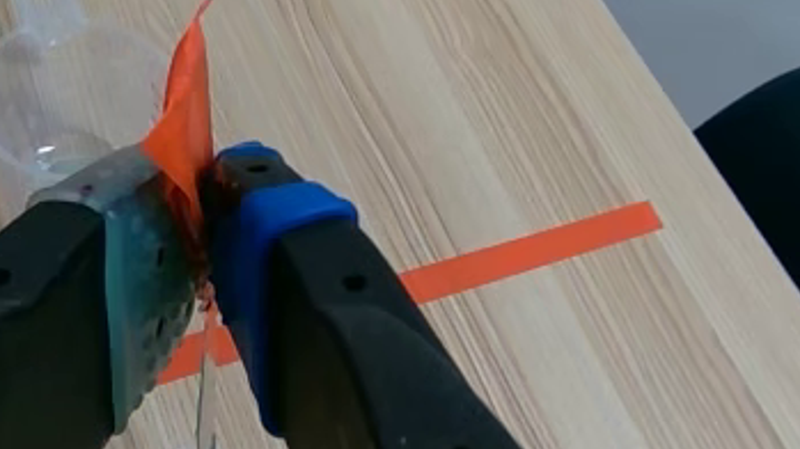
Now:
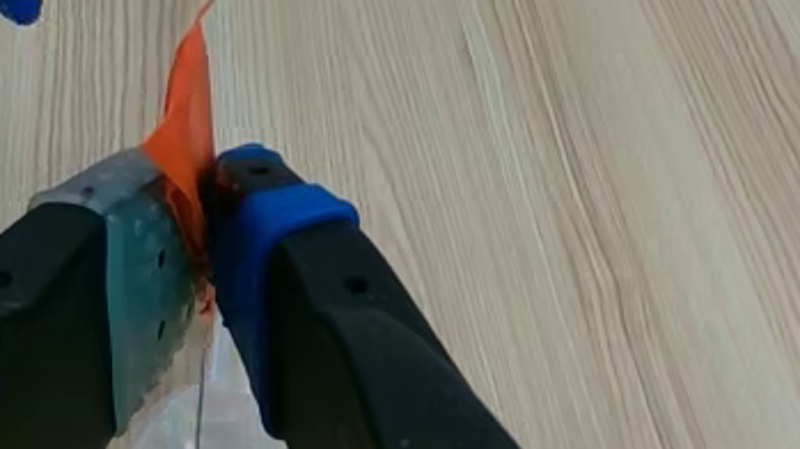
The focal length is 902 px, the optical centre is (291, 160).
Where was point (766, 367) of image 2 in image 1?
[406, 31]
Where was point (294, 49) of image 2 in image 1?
out of view
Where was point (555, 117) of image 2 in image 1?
out of view
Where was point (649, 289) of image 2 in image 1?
out of view
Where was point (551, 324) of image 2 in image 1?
[260, 22]
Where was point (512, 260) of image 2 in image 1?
out of view
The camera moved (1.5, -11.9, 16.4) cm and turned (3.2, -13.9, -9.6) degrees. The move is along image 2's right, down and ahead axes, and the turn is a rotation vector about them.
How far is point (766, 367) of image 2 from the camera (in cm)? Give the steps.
In image 1: (406, 31)
Lens distortion: small
With the camera's turn undone = (406, 31) rotated by (-3.2, 13.9, 9.6) degrees = (655, 117)
Shift in y = 117 − 367 = -250 px
Pixels from centre = 117 − 160 = -43 px
Depth = (focal length × move down − pixels from centre × move ahead) ÷ shift = (902 × (-11.9) − (-43) × 16.4) ÷ (-250) = (-10733.8 − (-705.2)) ÷ (-250) = -10028.6 ÷ (-250) = 40.1 cm
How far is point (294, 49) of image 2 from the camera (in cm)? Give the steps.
In image 1: out of view, so can't triangulate
Depth by eye ≈ 46.4 cm
